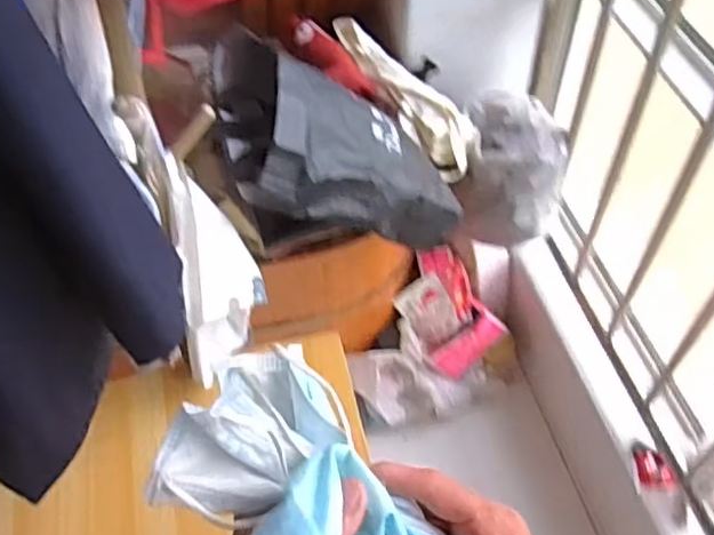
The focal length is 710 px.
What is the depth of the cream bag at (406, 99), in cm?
122.2
